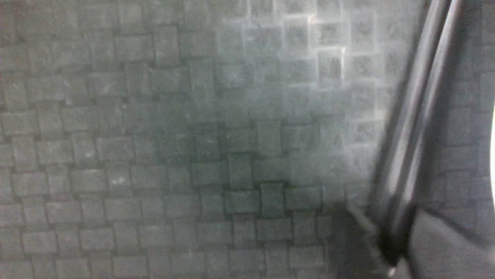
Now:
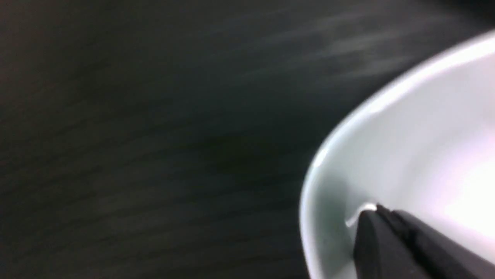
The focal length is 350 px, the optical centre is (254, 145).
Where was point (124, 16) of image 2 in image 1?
out of view
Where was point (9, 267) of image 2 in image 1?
out of view
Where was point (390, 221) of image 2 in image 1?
on the gripper
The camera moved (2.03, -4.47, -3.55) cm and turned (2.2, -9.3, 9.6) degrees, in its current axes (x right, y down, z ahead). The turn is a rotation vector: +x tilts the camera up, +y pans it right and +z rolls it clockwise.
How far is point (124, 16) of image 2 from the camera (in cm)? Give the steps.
Same point in image 1: out of view, so can't triangulate
Depth: about 14.9 cm
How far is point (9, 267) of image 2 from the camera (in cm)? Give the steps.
Same point in image 1: out of view, so can't triangulate
Depth: about 17.6 cm
